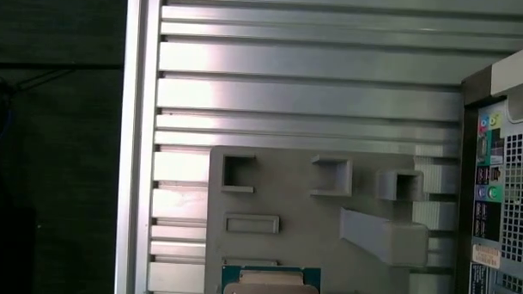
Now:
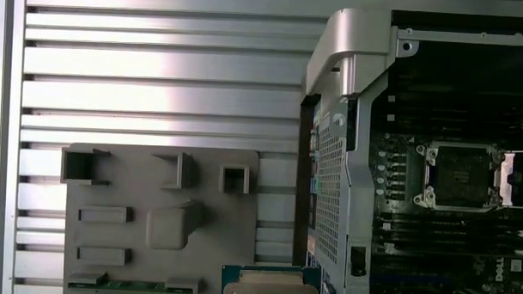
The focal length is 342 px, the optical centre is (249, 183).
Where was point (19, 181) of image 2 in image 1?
[153, 187]
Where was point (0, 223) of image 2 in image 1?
[133, 231]
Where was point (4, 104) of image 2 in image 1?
[138, 103]
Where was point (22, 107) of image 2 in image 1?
[157, 107]
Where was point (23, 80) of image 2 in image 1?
[158, 78]
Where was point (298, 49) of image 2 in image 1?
[455, 48]
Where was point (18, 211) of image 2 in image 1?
[152, 219]
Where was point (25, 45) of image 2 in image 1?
[160, 41]
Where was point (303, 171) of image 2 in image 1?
[467, 177]
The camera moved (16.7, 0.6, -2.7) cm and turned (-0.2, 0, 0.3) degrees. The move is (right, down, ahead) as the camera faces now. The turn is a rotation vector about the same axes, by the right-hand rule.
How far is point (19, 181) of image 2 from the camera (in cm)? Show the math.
Match in image 1: (153, 187)
Lens distortion: small
Corrected for the turn = (153, 187) rotated by (0.2, 0, -0.3) degrees = (153, 186)
Parallax in x = 153 - 19 = 134 px
Pixels from centre = 153 - 249 = -96 px
Depth = (focal length * move right - pixels from centre * move ahead) / parallax = (342 * 16.7 - (-96) * (-2.7)) / 134 = (5711.4 - 259.2) / 134 = 5452.2 / 134 = 40.7 cm
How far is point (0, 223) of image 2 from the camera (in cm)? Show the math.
Match in image 1: (133, 231)
Lens distortion: small
Corrected for the turn = (133, 231) rotated by (0.2, 0, -0.3) degrees = (133, 230)
Parallax in x = 133 - 0 = 133 px
Pixels from centre = 133 - 249 = -116 px
Depth = (focal length * move right - pixels from centre * move ahead) / parallax = (342 * 16.7 - (-116) * (-2.7)) / 133 = (5711.4 - 313.2) / 133 = 5398.2 / 133 = 40.6 cm
